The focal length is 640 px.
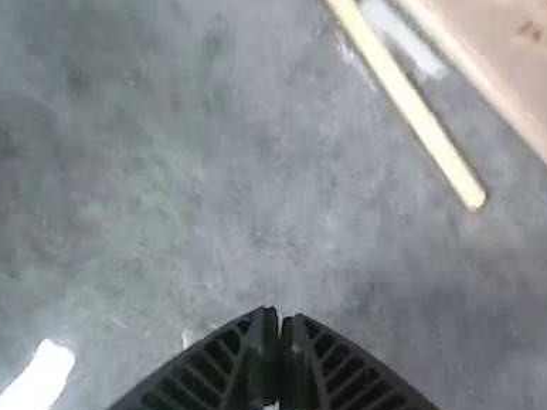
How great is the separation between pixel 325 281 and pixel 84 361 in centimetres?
6.2

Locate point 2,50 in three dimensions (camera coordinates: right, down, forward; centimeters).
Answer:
(-6.8, -3.9, 17.0)

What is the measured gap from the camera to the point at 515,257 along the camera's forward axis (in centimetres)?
16.0

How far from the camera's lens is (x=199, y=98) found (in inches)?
6.58

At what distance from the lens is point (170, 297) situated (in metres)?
0.16

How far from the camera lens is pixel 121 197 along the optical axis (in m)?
0.17

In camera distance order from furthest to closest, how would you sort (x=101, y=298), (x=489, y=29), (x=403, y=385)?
(x=101, y=298) > (x=489, y=29) > (x=403, y=385)

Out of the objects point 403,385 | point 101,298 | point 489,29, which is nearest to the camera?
point 403,385

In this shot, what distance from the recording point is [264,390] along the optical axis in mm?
117

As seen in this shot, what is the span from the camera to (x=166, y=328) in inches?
6.35

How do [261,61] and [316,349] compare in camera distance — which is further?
[261,61]

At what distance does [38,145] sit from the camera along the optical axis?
167 millimetres

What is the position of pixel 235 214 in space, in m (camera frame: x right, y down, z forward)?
(-0.009, 0.003, 0.164)

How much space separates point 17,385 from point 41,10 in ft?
0.31

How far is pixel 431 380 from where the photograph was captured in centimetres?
15.8

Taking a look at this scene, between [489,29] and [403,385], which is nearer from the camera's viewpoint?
[403,385]

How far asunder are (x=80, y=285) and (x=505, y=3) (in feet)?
0.39

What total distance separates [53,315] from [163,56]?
71mm

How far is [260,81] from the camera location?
0.548 ft

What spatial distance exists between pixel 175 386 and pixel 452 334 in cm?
8.1

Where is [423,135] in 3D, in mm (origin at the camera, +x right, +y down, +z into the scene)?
(38, -18, 161)

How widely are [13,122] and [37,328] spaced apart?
0.05 meters
